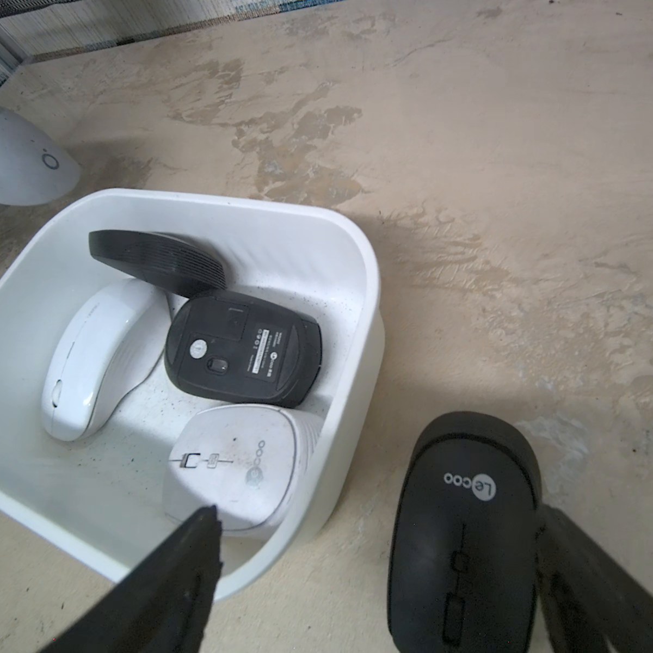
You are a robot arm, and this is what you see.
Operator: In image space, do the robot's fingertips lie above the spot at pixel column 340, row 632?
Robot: yes
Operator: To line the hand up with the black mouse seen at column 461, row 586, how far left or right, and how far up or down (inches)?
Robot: 1.2 to the right and 2.3 down
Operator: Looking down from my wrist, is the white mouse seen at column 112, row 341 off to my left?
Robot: yes
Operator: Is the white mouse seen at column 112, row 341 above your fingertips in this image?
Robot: yes
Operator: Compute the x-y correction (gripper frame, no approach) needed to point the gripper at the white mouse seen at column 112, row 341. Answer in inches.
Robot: 6.7 to the left and 1.0 down
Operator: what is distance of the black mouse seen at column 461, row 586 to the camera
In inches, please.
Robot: 5.5
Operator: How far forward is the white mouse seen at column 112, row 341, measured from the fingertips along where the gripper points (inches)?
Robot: 5.6
